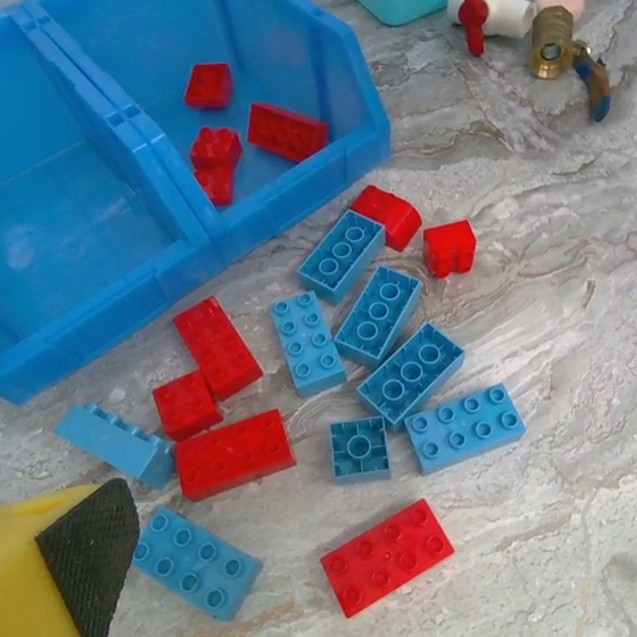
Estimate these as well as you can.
- From the camera's perspective, is 'to the right of the red rectangular plastic brick seen at (226, 361)' a wrong description of where the red lego seen at (409, 543) is?
- No.
- If the gripper was sweeping rightward in the camera view to line up with the red rectangular plastic brick seen at (226, 361) and stopped now, which describes its error, stopped short or overshot?
- Overshot.
- Suppose the picture is drawn on a screen starting at its top row. Which shows up first, the red rectangular plastic brick seen at (226, 361) or the red lego seen at (409, 543)?
- The red rectangular plastic brick.
- If y counts upward from the bottom of the image, does max(y of the red rectangular plastic brick seen at (226, 361), y of the red lego seen at (409, 543)) equal the y of the red rectangular plastic brick seen at (226, 361)?
- Yes.
